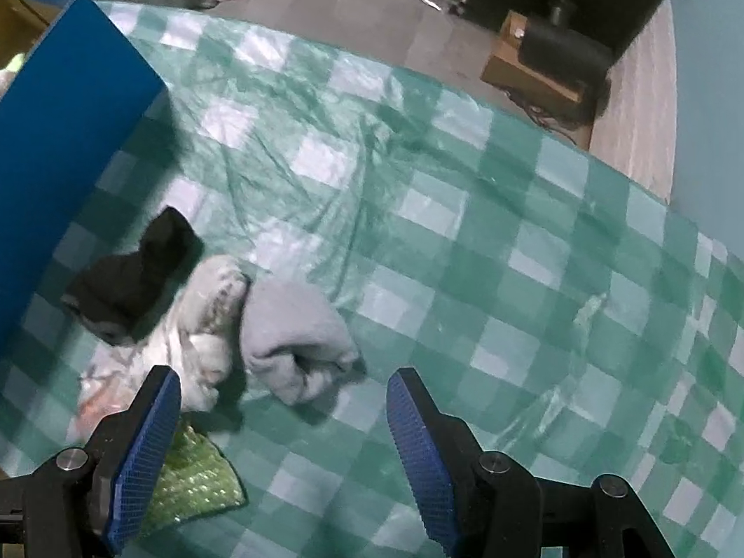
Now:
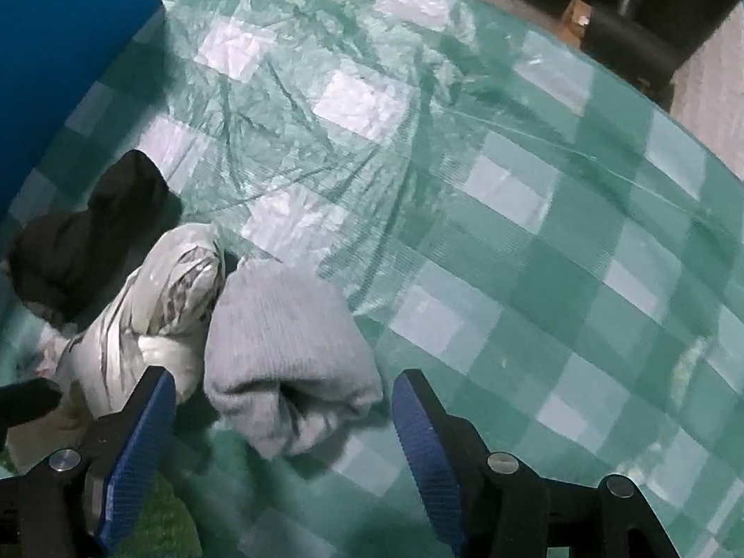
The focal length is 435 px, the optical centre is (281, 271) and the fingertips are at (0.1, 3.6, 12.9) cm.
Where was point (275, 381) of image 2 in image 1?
[291, 346]
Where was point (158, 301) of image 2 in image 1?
[205, 308]
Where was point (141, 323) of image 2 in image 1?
[193, 325]
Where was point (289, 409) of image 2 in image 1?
[299, 369]
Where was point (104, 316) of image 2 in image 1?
[162, 324]
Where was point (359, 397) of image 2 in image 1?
[343, 356]
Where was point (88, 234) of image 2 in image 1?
[141, 270]
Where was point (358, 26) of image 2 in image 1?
[318, 102]
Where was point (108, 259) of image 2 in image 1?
[154, 288]
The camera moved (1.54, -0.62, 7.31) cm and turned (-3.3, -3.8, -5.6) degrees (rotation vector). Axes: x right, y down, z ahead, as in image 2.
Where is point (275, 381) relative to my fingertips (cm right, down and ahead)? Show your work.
In image 1: (291, 346)
Lens distortion: small
With the camera's turn undone = (291, 346) rotated by (3.3, 3.8, 5.6) degrees = (314, 323)
Disparity in y = 323 - 381 = -58 px
Pixels from centre = 323 - 271 = 52 px
Depth = (focal length × move down - pixels from centre × move ahead) / disparity = (435 × (-0.62) - 52 × 7.31) / (-58) = (-269.7 - 380.12) / (-58) = -649.82 / (-58) = 11.2 cm
Right of the camera = (x - centre x) × depth / focal length = (275 - 281) × 11.2 / 435 = -0.2 cm
Down from the camera = (y - centre y) × depth / focal length = (381 - 271) × 11.2 / 435 = 2.8 cm
From the fingertips = (right, down, depth) - fingertips = (-0.2, 2.8, 11.2) - (0.1, 3.6, 12.9) = (-0.3, -0.8, -1.7) cm
Between the fingers? maybe
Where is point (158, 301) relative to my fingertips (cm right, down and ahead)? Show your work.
In image 1: (205, 308)
Lens distortion: small
With the camera's turn undone = (205, 308) rotated by (3.3, 3.8, 5.6) degrees = (233, 277)
Disparity in x = 233 - 158 = 75 px
Pixels from centre = 233 - 281 = -48 px
Depth = (focal length × move right - pixels from centre × move ahead) / disparity = (435 × 1.54 - (-48) × 7.31) / 75 = (669.9 - (-350.88)) / 75 = 1020.78 / 75 = 13.6 cm
Right of the camera ≈ -4.0 cm
Down from the camera ≈ 1.0 cm
From the fingertips = (right, down, depth) - fingertips = (-4.0, 1.0, 13.6) - (0.1, 3.6, 12.9) = (-4.1, -2.6, 0.7) cm
Between the fingers? no
